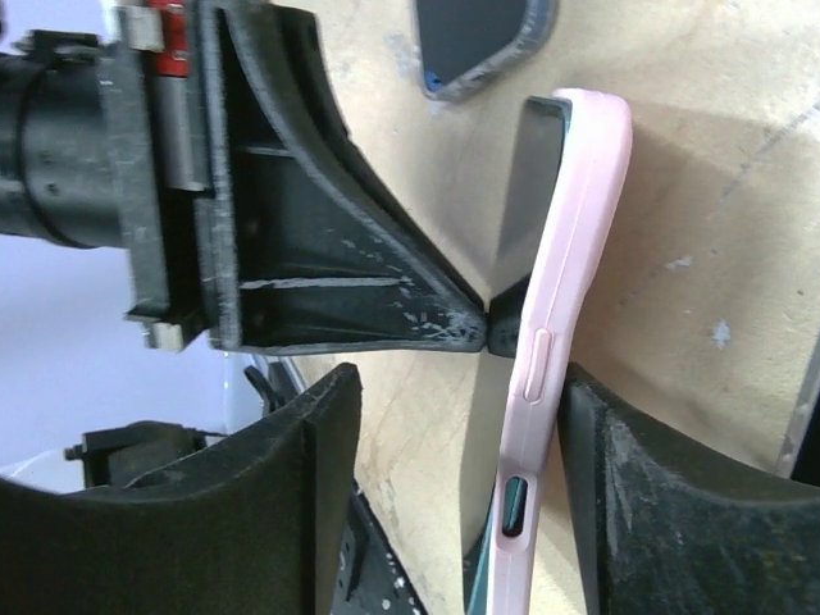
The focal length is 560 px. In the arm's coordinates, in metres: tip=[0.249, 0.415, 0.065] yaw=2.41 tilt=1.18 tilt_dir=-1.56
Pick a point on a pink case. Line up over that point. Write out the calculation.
Pink case: at (598, 133)
Where the gripper would land: (596, 352)
Offset right in the image ≈ 0.043 m
Offset up in the image ≈ 0.056 m
Image right, in the arm's axes = (cos(yaw), sin(yaw)) = (cos(2.41), sin(2.41)) = (-0.744, 0.668)
Image up, in the arm's axes = (-sin(yaw), cos(yaw)) = (-0.668, -0.744)
Move = offset right × image right + offset up × image up = 0.043 × (-0.744, 0.668) + 0.056 × (-0.668, -0.744) = (-0.069, -0.013) m
New position = tip + move = (0.249, 0.415) + (-0.069, -0.013) = (0.180, 0.402) m
Length of the move = √((-0.069)² + (-0.013)²) = 0.070 m
Lined up already (within 0.02 m)? 0.070 ≥ 0.02, so no
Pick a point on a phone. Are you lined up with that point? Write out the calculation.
Phone: at (482, 35)
Where the gripper would land: (596, 352)
Offset right in the image ≈ -0.045 m
Offset up in the image ≈ 0.105 m
Image right, in the arm's axes = (cos(yaw), sin(yaw)) = (cos(2.41), sin(2.41)) = (-0.744, 0.668)
Image up, in the arm's axes = (-sin(yaw), cos(yaw)) = (-0.668, -0.744)
Move = offset right × image right + offset up × image up = -0.045 × (-0.744, 0.668) + 0.105 × (-0.668, -0.744) = (-0.037, -0.108) m
New position = tip + move = (0.249, 0.415) + (-0.037, -0.108) = (0.212, 0.307) m
Length of the move = √((-0.037)² + (-0.108)²) = 0.114 m
Lined up (within 0.02 m)? 0.114 ≥ 0.02, so no
